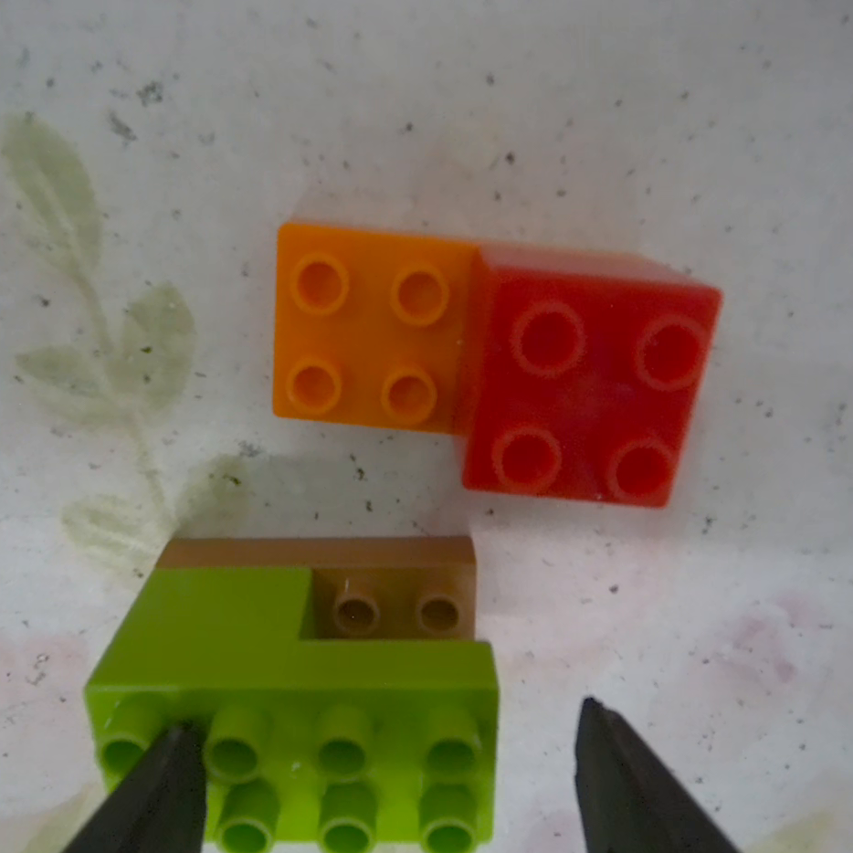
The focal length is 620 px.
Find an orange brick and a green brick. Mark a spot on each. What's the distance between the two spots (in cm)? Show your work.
Orange brick: pixel (369, 328), depth ≈ 10.2 cm
Green brick: pixel (296, 717), depth ≈ 9.2 cm
Difference across the image ≈ 5.6 cm
Depth difference = 10.2 - 9.2 = 1.0 cm
Straight-line distance = sqrt(difference across the image^2 + depth difference^2) = sqrt(5.6^2 + 1.0^2) = 5.7 cm
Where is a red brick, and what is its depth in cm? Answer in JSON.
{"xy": [591, 376], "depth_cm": 8.4}
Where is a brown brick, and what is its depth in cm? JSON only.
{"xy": [396, 609], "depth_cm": 11.8}
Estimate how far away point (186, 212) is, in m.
0.108
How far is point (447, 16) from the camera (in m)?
0.097
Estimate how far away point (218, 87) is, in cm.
10.1
